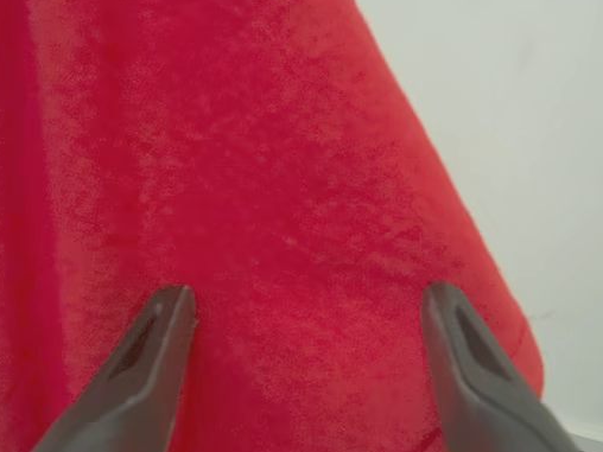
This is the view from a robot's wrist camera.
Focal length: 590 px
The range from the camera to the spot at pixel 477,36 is 542 mm.
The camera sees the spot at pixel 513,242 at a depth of 591 mm.
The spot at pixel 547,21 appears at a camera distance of 508 mm.
